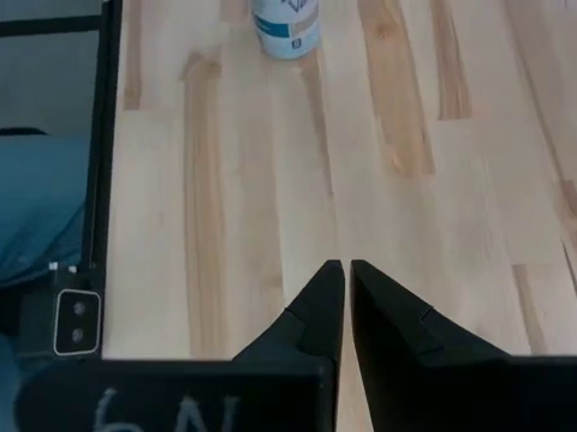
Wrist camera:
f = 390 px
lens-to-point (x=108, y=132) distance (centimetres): 35.7
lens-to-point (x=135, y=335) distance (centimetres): 30.7
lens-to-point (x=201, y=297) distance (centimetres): 30.9
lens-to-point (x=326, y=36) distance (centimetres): 36.4
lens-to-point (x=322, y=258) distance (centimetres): 30.7
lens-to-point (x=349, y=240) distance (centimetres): 30.9
